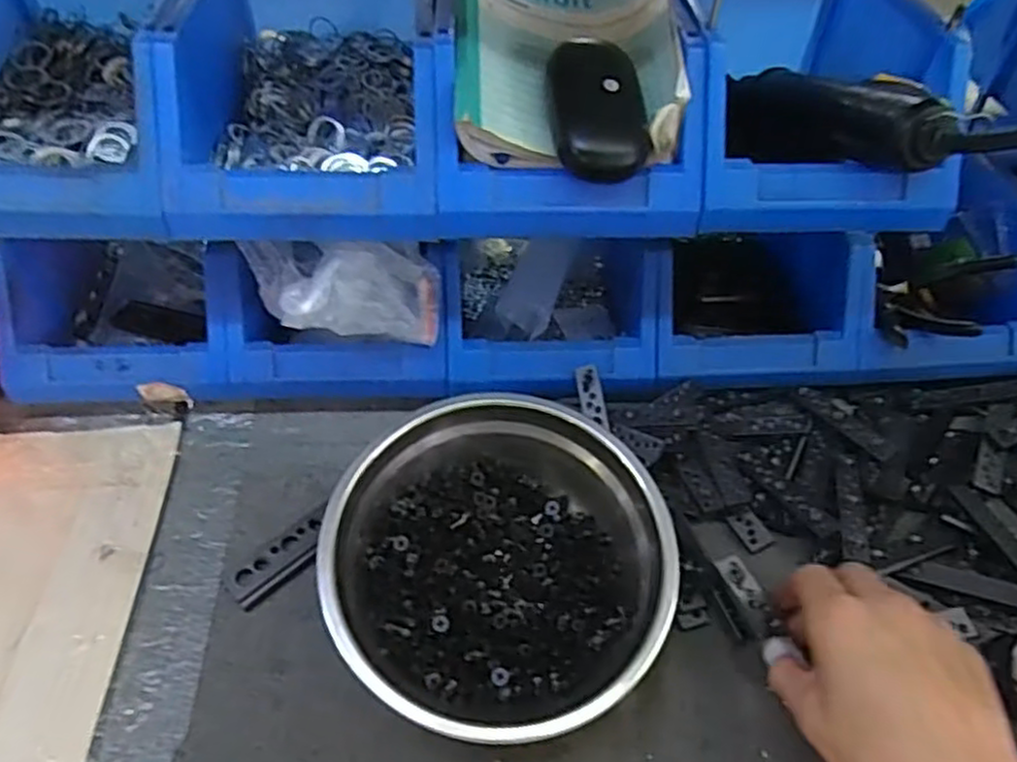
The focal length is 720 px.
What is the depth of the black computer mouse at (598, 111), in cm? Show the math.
Endpoints: (582, 39), (608, 183)
Physical size ≈ 8.5 cm
Apparent size = √((608 − 582)² + (183 − 39)²) = 146 px
Distance from the camera = focal length × physical size / apparent size = 720 × 8.5 / 146 = 41.9 cm
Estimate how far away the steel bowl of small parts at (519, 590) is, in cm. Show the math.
Endpoints: (315, 569), (679, 569)
Physical size ≈ 21.3 cm
Apparent size = 679 − 315 = 364 px
Distance from the camera = focal length × physical size / apparent size = 720 × 21.3 / 364 = 42.1 cm
